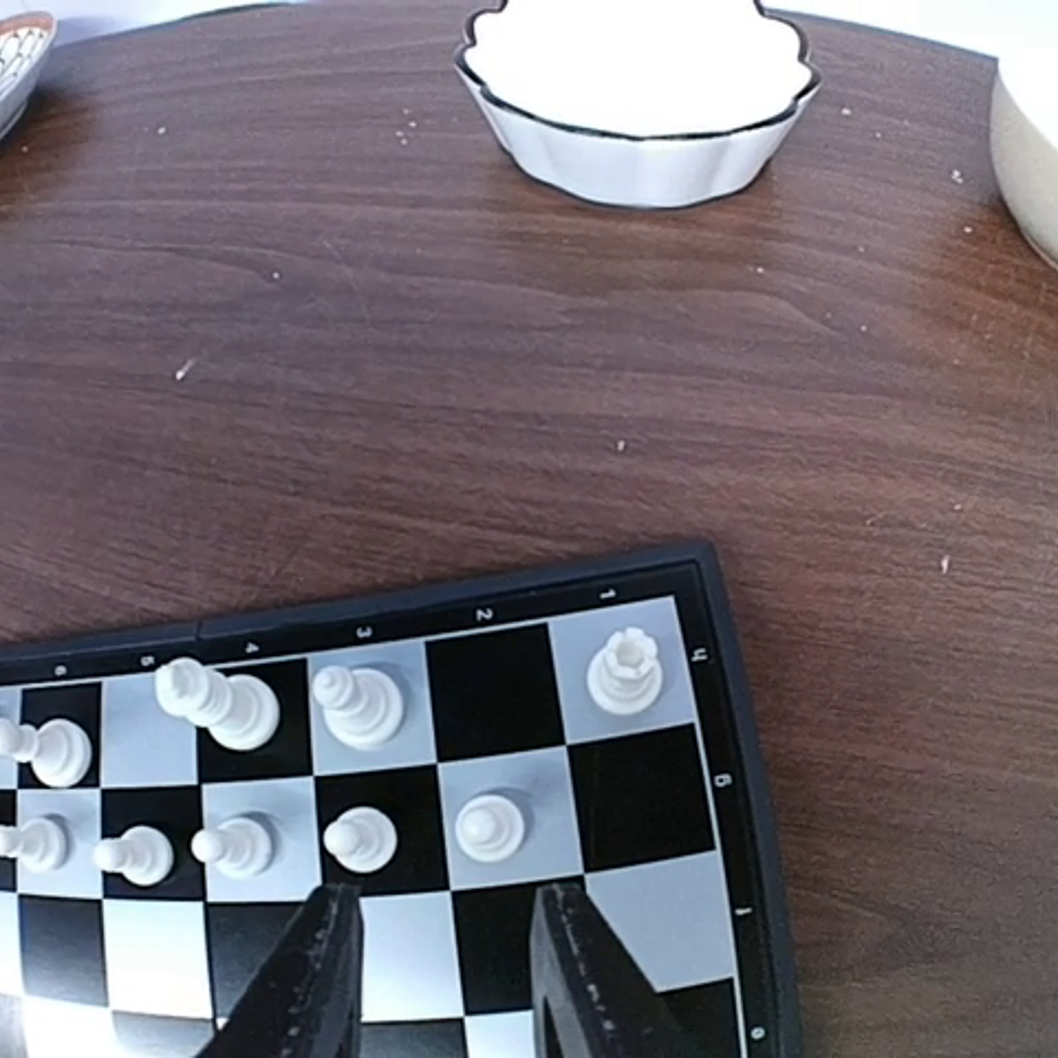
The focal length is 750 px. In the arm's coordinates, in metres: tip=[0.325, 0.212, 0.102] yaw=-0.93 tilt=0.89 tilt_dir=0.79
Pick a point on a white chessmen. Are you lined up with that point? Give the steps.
White chessmen: at (627, 673)
Where the gripper would land if lowered vertically: (506, 899)
Error right in the image ≈ 0.030 m
Error up in the image ≈ 0.047 m
Image right, in the arm's axes = (cos(yaw), sin(yaw)) = (cos(-0.93), sin(-0.93)) = (0.598, -0.802)
Image up, in the arm's axes = (-sin(yaw), cos(yaw)) = (0.802, 0.598)
Move = error right × image right + error up × image up = 0.030 × (0.598, -0.802) + 0.047 × (0.802, 0.598) = (0.056, 0.004) m
Goal = tip + move = (0.325, 0.212) + (0.056, 0.004) = (0.381, 0.216) m
Length of the move = √(0.056² + 0.004²) = 0.056 m
Lined up (within 0.02 m)? 0.056 ≥ 0.02, so no
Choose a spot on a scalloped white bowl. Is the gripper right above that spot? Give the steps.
Scalloped white bowl: at (611, 142)
Where the gripper would land if lowered vertically: (506, 899)
Error right in the image ≈ 0.052 m
Error up in the image ≈ 0.217 m
Image right, in the arm's axes = (cos(yaw), sin(yaw)) = (cos(-0.93), sin(-0.93)) = (0.598, -0.802)
Image up, in the arm's axes = (-sin(yaw), cos(yaw)) = (0.802, 0.598)
Move = error right × image right + error up × image up = 0.052 × (0.598, -0.802) + 0.217 × (0.802, 0.598) = (0.205, 0.088) m
Goal = tip + move = (0.325, 0.212) + (0.205, 0.088) = (0.530, 0.300) m
Length of the move = √(0.205² + 0.088²) = 0.223 m
Lined up (within 0.02 m)? 0.223 ≥ 0.02, so no
